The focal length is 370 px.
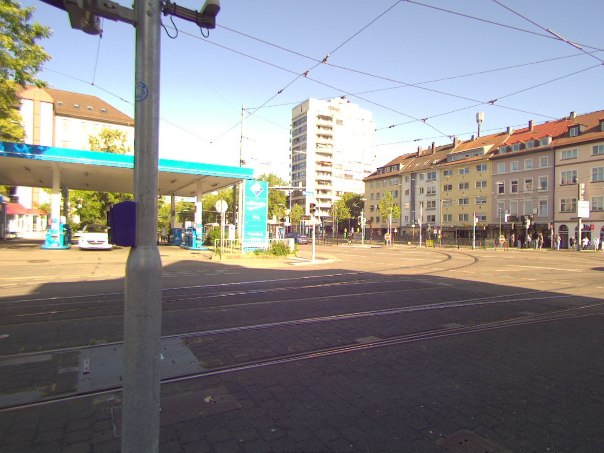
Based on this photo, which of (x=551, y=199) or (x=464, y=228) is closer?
(x=551, y=199)

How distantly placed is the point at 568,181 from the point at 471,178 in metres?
15.6

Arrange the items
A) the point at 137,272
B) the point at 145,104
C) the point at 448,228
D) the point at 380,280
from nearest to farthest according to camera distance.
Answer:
1. the point at 145,104
2. the point at 380,280
3. the point at 137,272
4. the point at 448,228

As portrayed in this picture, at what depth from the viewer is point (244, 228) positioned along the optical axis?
19721mm

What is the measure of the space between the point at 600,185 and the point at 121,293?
199ft

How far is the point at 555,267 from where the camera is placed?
14.8m

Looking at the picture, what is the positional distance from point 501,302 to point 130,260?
13.6m

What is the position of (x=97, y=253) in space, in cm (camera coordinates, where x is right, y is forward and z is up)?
(-974, 1777, -124)

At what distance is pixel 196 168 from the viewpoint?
22.5 meters

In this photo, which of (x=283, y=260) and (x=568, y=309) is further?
(x=283, y=260)

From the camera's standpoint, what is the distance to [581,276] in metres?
11.8

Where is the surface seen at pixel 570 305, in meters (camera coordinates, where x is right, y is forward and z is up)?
(5.16, 7.07, -1.46)

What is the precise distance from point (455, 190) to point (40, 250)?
65.8 m

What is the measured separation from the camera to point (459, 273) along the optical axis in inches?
478

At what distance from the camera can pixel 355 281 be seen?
9.83 m

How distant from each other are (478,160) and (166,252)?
60696 millimetres

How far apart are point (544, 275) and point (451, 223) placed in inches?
2396

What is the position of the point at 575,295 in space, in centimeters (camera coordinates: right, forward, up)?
(606, 817, -147)

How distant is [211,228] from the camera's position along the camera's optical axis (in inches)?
1394

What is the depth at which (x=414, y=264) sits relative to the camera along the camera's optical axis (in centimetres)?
1500

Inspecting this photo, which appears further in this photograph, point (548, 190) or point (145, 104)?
point (548, 190)

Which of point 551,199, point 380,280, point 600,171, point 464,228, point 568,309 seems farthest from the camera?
point 464,228

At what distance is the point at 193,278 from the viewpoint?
10.4 metres
